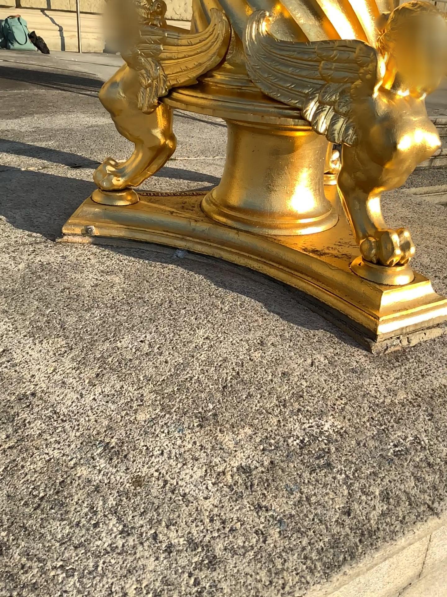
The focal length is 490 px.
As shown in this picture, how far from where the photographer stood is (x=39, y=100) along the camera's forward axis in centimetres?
265

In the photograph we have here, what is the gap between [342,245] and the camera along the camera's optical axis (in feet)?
3.29

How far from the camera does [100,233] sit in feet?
3.60

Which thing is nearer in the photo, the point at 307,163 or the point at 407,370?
the point at 407,370

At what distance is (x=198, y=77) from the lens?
2.93 feet

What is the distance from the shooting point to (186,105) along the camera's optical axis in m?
0.91

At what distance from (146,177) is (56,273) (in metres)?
0.31

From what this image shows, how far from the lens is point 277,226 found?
102cm

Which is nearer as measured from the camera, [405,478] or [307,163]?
[405,478]

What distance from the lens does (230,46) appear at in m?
0.85

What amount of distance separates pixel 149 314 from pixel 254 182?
0.38 metres

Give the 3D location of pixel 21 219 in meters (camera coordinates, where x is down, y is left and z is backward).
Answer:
(-0.18, 0.49, -1.20)

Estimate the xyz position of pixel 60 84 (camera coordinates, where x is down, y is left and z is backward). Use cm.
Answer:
(-131, 102, -312)

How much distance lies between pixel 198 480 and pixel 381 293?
1.54 ft

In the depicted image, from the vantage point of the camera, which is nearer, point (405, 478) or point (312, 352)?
point (405, 478)

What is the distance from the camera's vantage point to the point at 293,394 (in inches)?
27.3

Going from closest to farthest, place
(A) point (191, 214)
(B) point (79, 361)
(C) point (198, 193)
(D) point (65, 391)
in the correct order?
1. (D) point (65, 391)
2. (B) point (79, 361)
3. (A) point (191, 214)
4. (C) point (198, 193)

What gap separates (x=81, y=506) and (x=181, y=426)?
155mm

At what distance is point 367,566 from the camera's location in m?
0.53

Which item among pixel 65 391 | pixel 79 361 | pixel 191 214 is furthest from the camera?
pixel 191 214

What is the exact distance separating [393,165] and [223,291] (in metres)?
0.37

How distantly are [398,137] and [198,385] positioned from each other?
0.49 m

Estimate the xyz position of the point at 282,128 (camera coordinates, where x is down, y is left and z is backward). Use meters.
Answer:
(-0.32, -0.12, -0.97)
